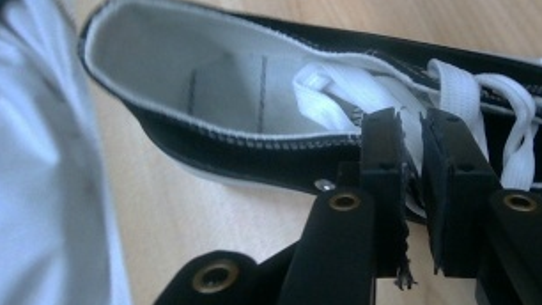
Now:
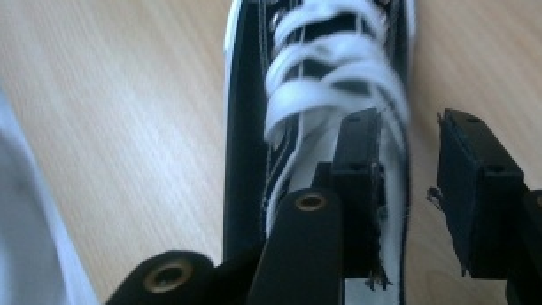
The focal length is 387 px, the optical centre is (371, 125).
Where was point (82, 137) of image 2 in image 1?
[151, 167]
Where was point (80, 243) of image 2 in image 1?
[132, 276]
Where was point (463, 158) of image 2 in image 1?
on the gripper
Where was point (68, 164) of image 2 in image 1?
[134, 192]
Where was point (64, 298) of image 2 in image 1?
out of view
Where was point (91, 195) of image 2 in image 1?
[149, 230]
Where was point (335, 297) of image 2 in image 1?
on the gripper
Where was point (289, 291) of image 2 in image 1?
on the gripper
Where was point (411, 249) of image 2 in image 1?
out of view
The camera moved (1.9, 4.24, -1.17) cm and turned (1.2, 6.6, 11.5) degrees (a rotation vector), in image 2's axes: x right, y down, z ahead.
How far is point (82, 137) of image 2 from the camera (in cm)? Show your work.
In image 1: (151, 167)
Lens distortion: small
Corrected for the turn = (151, 167) rotated by (-1.2, -6.6, -11.5) degrees = (102, 230)
Shift in y = 230 - 137 = 93 px
Pixels from centre = 230 - 125 = 105 px
Depth = (focal length * move down - pixels from centre * move ahead) / shift = (387 * 4.24 - 105 * (-1.17)) / 93 = (1640.88 - (-122.85)) / 93 = 1763.73 / 93 = 19.0 cm
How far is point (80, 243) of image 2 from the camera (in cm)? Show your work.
In image 1: (132, 276)
Lens distortion: small
Corrected for the turn = (132, 276) rotated by (-1.2, -6.6, -11.5) degrees = (103, 351)
Shift in y = 351 - 243 = 108 px
Pixels from centre = 351 - 125 = 226 px
Depth = (focal length * move down - pixels from centre * move ahead) / shift = (387 * 4.24 - 226 * (-1.17)) / 108 = (1640.88 - (-264.42)) / 108 = 1905.3 / 108 = 17.6 cm
